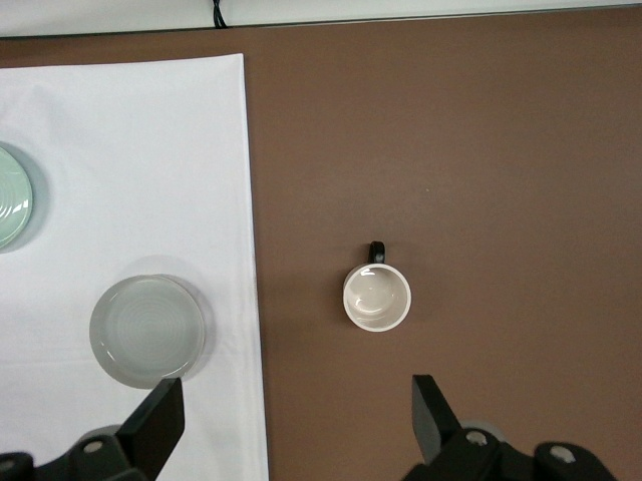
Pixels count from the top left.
Query: I'd like the distance from the camera to pixel (416, 30). Give it in inches. Round it. Number only.
Result: 24
Query: What is the direct line distance between pixel (332, 94) and pixel (21, 331), in inches? Round it. Number only.
Result: 25
Query: Calculate the distance from pixel (579, 322) to pixel (250, 156). Give it in inches. Round it. Number only.
Result: 23
Query: how far is pixel (484, 261) from pixel (395, 134) in real life
Give it in inches. Round it. Number only.
Result: 10
